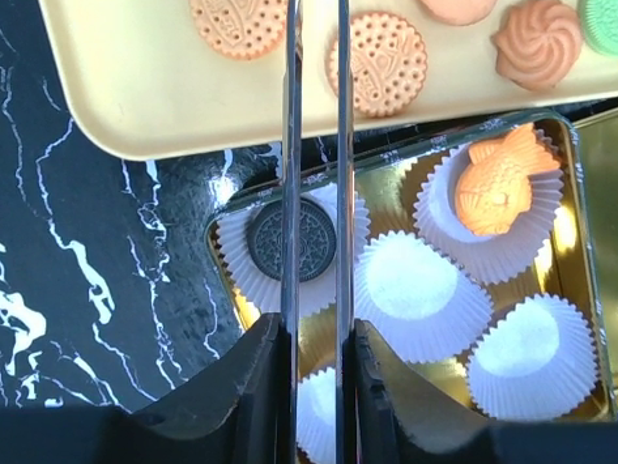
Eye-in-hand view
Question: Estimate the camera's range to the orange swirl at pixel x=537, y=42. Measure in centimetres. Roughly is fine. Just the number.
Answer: 24

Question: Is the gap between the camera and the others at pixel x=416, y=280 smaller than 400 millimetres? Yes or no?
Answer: Yes.

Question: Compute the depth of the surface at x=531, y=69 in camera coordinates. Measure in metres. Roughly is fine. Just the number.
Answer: 0.25

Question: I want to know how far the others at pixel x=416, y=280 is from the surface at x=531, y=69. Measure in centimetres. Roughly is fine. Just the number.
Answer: 12

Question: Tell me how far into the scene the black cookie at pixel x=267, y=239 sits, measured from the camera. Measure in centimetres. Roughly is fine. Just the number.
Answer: 27

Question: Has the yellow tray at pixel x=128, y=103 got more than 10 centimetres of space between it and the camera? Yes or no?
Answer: Yes.

